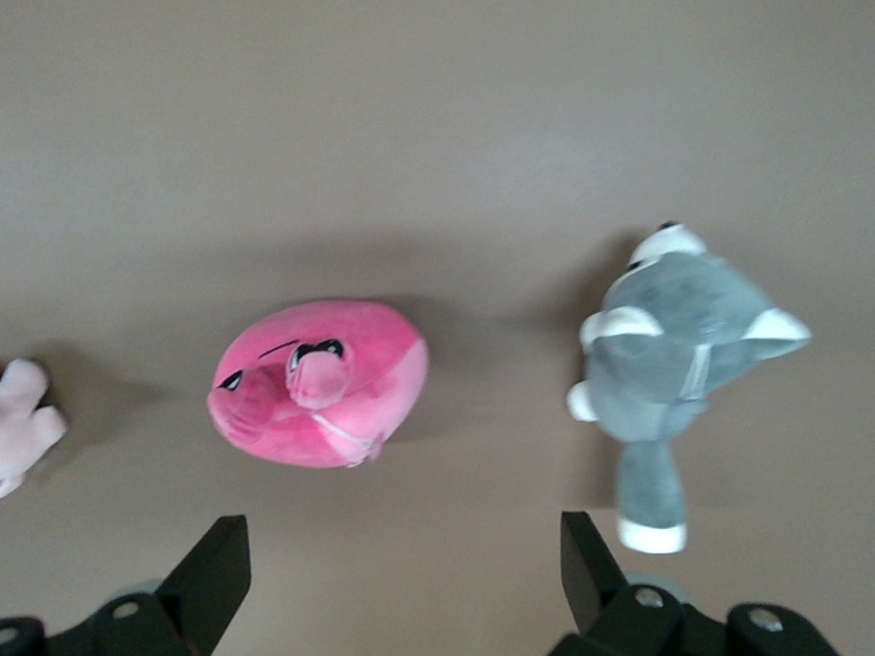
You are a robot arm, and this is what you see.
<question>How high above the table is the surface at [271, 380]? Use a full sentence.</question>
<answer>The surface at [271, 380] is 152 mm above the table.</answer>
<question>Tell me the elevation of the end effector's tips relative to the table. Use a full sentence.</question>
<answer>To bring its tips level with the table, the hand must descend 370 mm.</answer>
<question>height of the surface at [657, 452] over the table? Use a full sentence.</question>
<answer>Measured up from the table, the surface at [657, 452] is at 90 mm.</answer>
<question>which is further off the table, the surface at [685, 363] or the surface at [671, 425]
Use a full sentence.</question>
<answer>The one that's higher is the surface at [685, 363].</answer>
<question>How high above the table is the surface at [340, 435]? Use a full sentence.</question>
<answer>Relative to the table, the height of the surface at [340, 435] is 139 mm.</answer>
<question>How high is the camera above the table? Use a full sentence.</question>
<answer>The camera is 515 mm above the table.</answer>
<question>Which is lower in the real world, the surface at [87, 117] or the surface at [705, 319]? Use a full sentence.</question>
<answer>Of the surface at [87, 117] and the surface at [705, 319], the surface at [87, 117] is lower.</answer>
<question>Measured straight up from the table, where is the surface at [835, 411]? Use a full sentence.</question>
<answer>Relative to the table, the height of the surface at [835, 411] is 0 mm.</answer>
